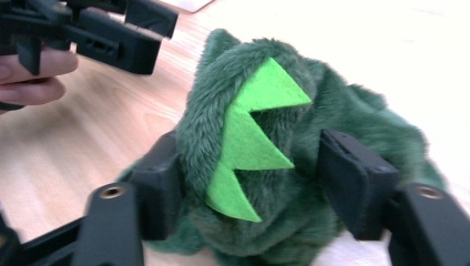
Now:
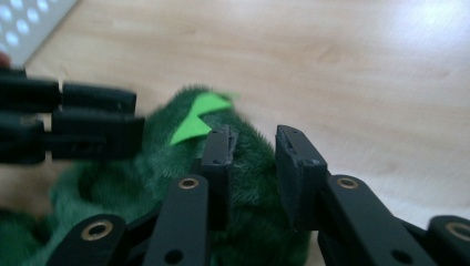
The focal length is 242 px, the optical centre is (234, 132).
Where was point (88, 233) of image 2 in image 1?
on the gripper
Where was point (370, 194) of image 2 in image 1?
on the gripper
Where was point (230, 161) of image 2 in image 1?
moved
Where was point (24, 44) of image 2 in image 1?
out of view
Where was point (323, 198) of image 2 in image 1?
on the gripper
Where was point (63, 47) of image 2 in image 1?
out of view
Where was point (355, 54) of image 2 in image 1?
out of view
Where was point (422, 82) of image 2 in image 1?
out of view
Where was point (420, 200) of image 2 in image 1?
out of view
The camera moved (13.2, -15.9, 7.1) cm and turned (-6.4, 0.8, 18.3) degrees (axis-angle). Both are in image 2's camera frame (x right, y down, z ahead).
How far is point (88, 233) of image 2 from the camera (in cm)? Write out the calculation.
Same point in image 1: it moves with the camera, so can't triangulate
Estimated depth ~ 5.3 cm
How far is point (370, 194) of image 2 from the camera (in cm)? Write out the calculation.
Same point in image 1: it moves with the camera, so can't triangulate
Estimated depth ~ 6.4 cm
